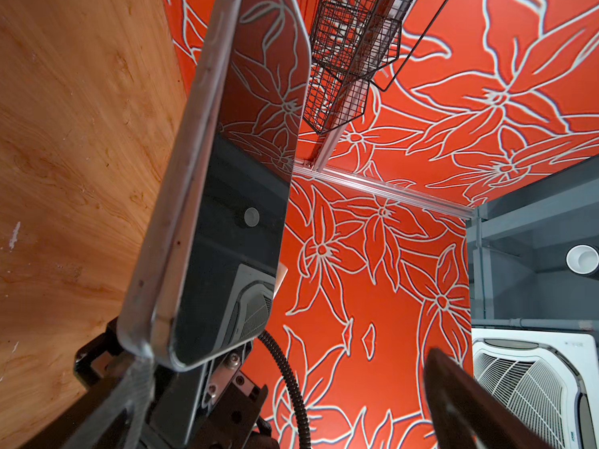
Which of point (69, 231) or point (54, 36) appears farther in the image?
point (69, 231)

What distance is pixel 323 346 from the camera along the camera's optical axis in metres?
0.750

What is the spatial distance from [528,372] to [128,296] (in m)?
2.408

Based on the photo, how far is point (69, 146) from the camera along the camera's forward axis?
1.046 ft

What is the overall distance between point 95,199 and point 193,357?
1.406 feet

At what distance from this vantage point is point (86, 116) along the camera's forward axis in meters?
0.334

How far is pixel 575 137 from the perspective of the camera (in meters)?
0.592

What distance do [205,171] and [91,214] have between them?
43.1 cm

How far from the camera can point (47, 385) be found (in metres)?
0.396

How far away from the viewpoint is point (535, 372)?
176.2 centimetres

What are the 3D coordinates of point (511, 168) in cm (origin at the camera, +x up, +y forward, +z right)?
(13.4, 71.6, 53.8)

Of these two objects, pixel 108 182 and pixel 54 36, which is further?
pixel 108 182

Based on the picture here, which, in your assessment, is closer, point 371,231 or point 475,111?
point 475,111

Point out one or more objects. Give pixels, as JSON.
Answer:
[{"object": "screen", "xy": [246, 228]}]

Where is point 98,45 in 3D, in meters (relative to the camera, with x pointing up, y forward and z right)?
(0.217, 0.322, -0.261)

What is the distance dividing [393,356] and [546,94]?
0.654 m

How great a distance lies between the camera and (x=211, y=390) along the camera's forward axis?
0.146 m

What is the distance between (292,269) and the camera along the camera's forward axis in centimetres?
79.1
